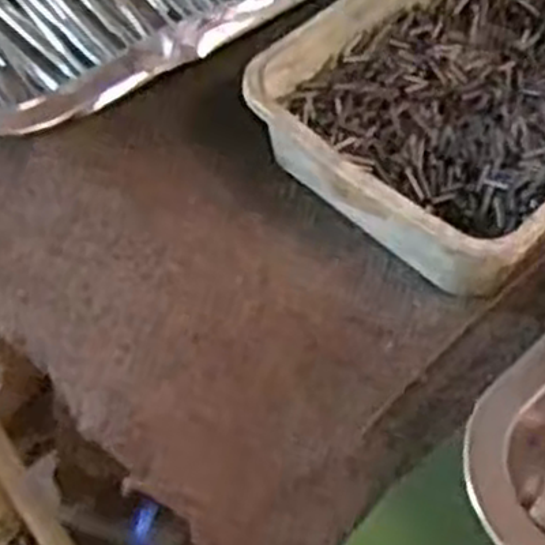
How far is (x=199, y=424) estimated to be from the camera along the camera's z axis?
0.349 meters

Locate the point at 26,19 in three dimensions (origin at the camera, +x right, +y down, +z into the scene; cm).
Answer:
(-10.5, -10.8, 43.3)

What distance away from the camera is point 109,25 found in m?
0.435

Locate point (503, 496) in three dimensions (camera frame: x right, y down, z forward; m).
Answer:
(0.067, 0.065, 0.312)

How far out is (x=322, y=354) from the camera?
36.9 cm

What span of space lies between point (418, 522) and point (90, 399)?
113mm

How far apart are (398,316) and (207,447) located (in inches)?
3.37

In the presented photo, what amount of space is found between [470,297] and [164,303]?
0.111 m

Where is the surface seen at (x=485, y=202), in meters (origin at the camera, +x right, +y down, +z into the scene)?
(0.080, -0.027, 0.391)

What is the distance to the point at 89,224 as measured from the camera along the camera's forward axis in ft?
1.292

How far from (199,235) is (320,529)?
0.385 feet

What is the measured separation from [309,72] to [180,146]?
60 mm

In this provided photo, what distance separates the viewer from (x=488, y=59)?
0.437m

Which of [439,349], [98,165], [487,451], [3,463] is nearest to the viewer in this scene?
[487,451]

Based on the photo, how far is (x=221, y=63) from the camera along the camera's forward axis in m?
0.434

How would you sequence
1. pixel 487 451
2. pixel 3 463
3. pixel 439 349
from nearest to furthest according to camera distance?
1. pixel 487 451
2. pixel 439 349
3. pixel 3 463

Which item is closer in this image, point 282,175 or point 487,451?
point 487,451

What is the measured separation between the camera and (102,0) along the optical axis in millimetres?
442

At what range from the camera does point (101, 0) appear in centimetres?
44.1

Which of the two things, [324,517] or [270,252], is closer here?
[324,517]

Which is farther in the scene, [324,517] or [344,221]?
[344,221]

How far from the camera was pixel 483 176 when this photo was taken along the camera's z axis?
397 mm
